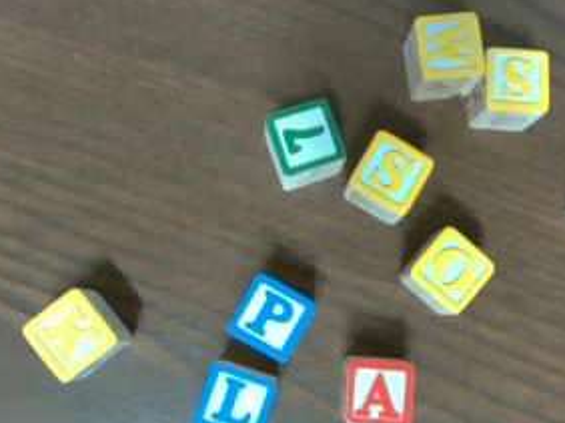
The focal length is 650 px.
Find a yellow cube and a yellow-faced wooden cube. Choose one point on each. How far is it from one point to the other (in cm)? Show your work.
Yellow cube: pixel (447, 271), depth ≈ 29.4 cm
Yellow-faced wooden cube: pixel (75, 335), depth ≈ 27.9 cm
Gap in the image plane ≈ 16.5 cm
Depth gap = 29.4 - 27.9 = 1.5 cm
Distance = √(gap in the image plane² + depth gap²) = √(16.5² + 1.5²) = 16.6 cm
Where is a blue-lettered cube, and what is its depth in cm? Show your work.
Pixel: (271, 321)
Opposite edges: (256, 348), (290, 286)
Apparent span = √((290 - 256)² + (348 - 286)²) = 71 px
Physical span ≈ 3.1 cm
Distance from the camera = focal length · physical span / apparent span = 650 · 3.1 / 71 = 28.4 cm
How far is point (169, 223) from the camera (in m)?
0.315
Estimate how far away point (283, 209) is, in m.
0.320
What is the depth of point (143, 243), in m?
0.313
